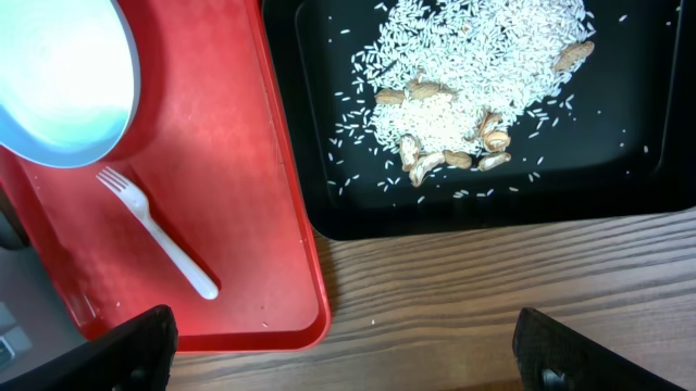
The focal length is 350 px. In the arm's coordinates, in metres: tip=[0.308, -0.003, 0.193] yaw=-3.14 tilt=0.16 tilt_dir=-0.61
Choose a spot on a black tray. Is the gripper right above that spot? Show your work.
Black tray: pixel (605, 179)
Where the gripper would land: (379, 157)
Gap right in the image ≈ 0.168 m
Gap up in the image ≈ -0.009 m
Image right, in the arm's axes = (cos(yaw), sin(yaw)) = (cos(-3.14), sin(-3.14)) = (-1.000, -0.002)
Image up, in the arm's axes = (-sin(yaw), cos(yaw)) = (0.002, -1.000)
Move = gap right · image right + gap up · image up = 0.168 · (-1.000, -0.002) + (-0.009) · (0.002, -1.000) = (-0.168, 0.009) m
Target = tip + move = (0.308, -0.003) + (-0.168, 0.009) = (0.140, 0.006) m
Length of the move = √((-0.168)² + 0.009²) = 0.168 m
Lined up (within 0.02 m)? 0.168 ≥ 0.02, so no
